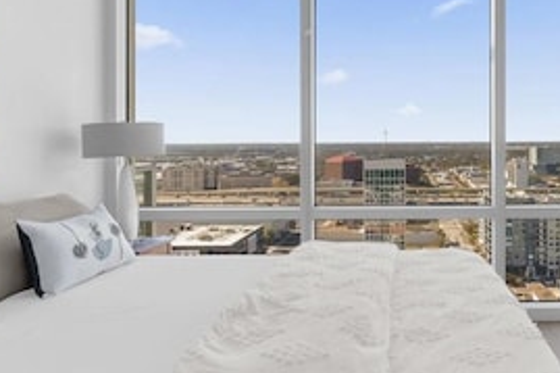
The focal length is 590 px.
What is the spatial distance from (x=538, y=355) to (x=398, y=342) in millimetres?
375

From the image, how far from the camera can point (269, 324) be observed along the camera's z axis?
5.59ft

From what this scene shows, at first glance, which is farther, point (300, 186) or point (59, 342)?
point (300, 186)

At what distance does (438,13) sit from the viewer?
380 cm

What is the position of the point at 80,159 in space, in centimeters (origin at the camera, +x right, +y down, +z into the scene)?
(-113, -17, 385)

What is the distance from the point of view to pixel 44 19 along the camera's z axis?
11.4 ft

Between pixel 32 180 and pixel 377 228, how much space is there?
201 centimetres

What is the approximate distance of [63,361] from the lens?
1.72 meters

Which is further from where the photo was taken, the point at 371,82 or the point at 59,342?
the point at 371,82

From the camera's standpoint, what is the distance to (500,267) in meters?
3.75

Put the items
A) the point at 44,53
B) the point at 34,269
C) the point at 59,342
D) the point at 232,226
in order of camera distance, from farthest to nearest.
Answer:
the point at 232,226 > the point at 44,53 > the point at 34,269 > the point at 59,342

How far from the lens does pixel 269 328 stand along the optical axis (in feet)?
5.45

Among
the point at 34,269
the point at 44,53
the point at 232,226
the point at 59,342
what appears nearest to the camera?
the point at 59,342

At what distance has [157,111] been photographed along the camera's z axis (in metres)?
4.26

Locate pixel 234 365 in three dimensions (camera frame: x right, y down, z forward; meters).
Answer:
(-0.09, 0.39, 1.38)

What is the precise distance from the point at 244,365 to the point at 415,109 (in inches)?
111

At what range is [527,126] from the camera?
3.72 meters

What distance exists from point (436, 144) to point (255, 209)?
1.29m

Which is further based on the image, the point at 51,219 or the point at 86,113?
the point at 86,113

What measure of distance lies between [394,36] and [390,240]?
1375 millimetres

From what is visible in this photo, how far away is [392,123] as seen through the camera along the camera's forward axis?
3892 mm

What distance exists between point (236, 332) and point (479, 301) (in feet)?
2.55

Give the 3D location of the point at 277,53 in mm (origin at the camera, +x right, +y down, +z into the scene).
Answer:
(12, -902, 4039)
